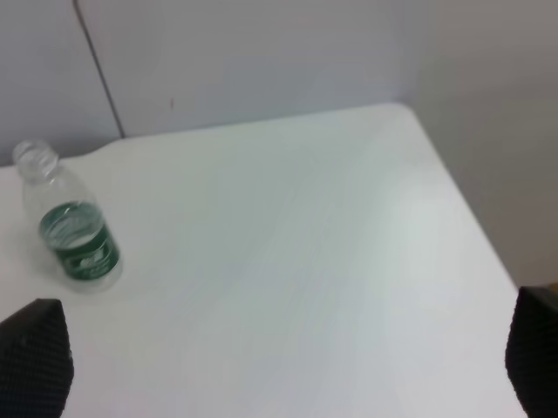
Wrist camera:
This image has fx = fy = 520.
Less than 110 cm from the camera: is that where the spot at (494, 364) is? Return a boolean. True
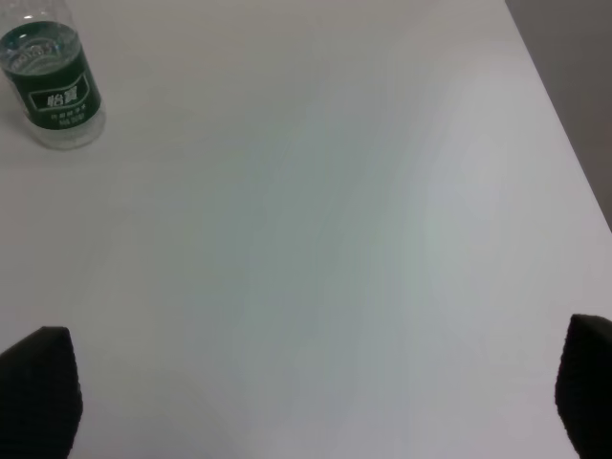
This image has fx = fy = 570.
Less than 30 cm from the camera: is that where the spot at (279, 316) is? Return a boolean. False
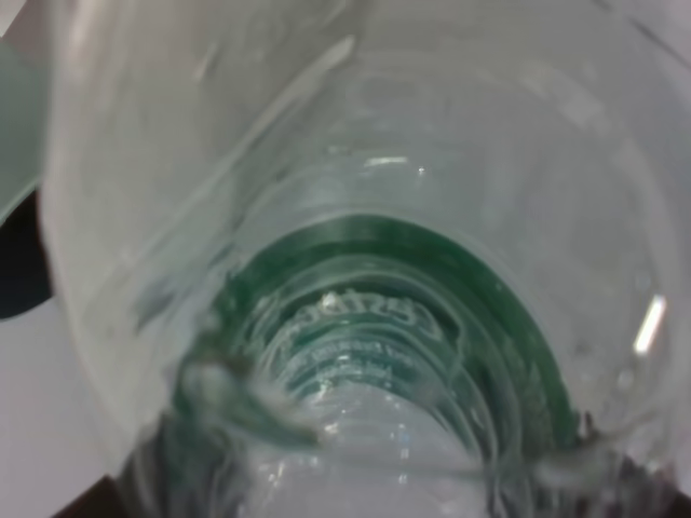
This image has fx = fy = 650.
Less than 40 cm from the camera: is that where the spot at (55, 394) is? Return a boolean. True
